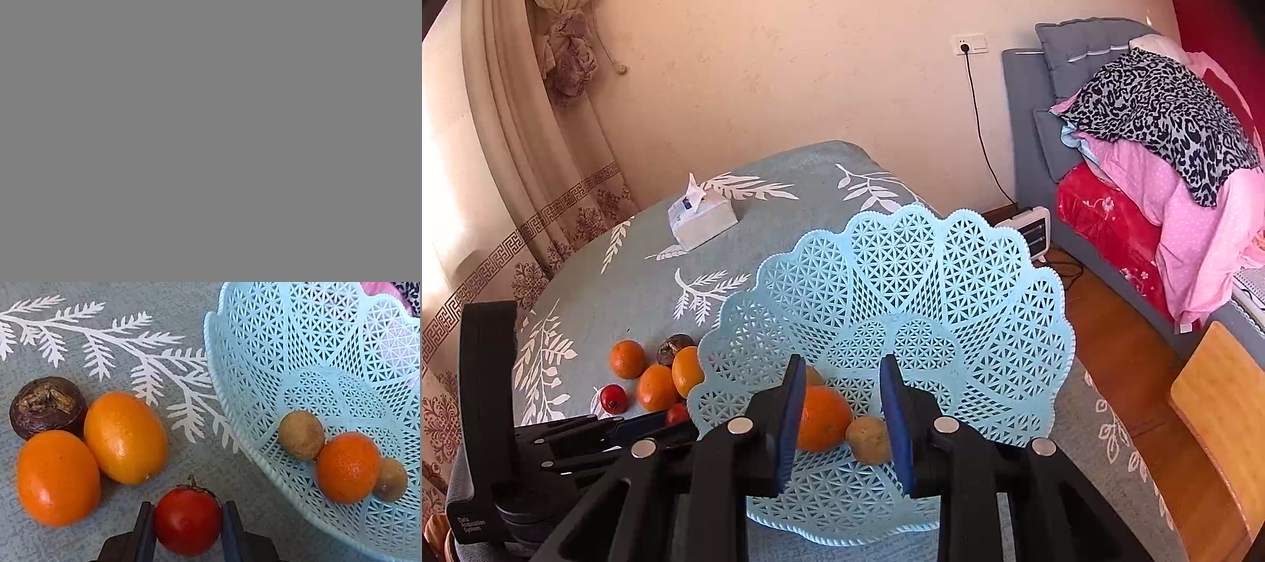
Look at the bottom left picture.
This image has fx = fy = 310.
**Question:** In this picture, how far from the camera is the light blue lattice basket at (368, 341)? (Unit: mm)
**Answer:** 219 mm

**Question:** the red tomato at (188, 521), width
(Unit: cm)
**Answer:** 2.7 cm

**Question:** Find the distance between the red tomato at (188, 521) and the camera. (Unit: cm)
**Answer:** 11.0 cm

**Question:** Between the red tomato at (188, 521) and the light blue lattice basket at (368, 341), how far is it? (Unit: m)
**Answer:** 0.214 m

